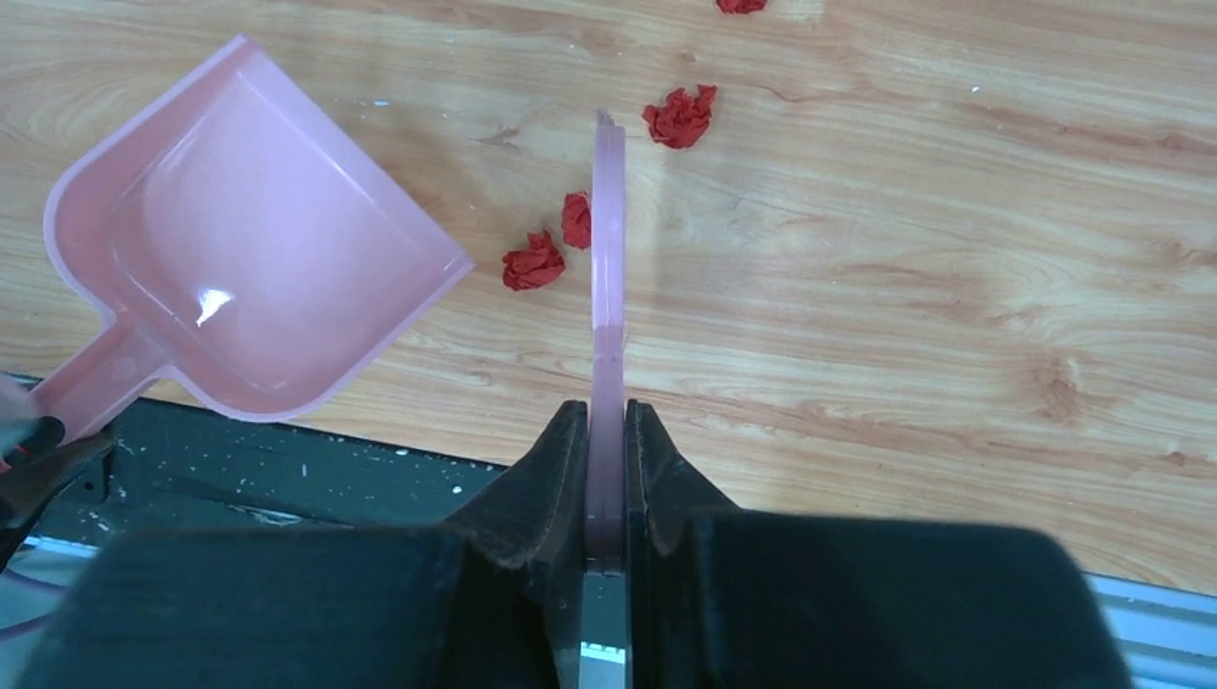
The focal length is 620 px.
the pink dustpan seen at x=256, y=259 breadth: 0.161 m
